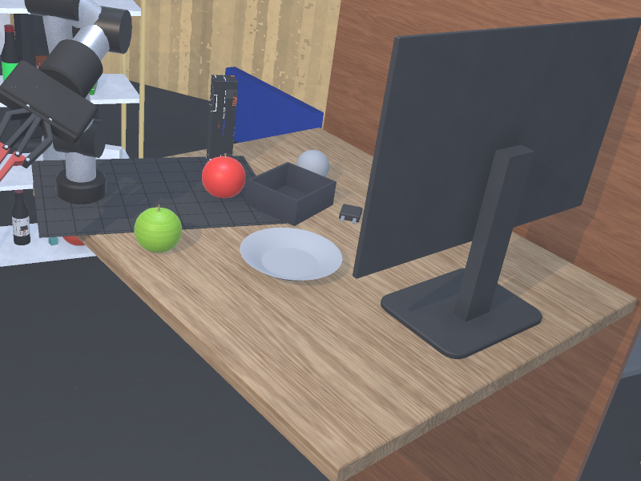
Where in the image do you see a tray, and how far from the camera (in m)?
(293, 187), 1.501 m

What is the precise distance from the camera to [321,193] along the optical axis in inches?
55.61

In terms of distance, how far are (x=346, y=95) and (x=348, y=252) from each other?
0.566 metres

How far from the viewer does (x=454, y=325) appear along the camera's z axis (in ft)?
3.765

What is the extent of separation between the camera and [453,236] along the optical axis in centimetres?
107.8

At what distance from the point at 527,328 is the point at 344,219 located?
40.4 centimetres

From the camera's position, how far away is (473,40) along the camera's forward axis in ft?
2.991

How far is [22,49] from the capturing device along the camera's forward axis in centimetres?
359.4

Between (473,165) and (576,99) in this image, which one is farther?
(576,99)

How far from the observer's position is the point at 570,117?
3.705 feet

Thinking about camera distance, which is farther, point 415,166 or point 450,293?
point 450,293

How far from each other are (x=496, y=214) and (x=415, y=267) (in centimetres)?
25.8

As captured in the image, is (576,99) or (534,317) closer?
(576,99)

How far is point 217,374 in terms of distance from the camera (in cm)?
244.9

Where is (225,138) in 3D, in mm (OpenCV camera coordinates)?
(-184, -198, 1487)

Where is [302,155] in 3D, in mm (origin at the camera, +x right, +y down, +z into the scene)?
(-36, -167, 1514)

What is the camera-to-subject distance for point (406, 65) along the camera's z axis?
33.83 inches

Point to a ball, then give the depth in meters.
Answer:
(314,162), 1.500 meters

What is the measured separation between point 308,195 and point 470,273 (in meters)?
0.370
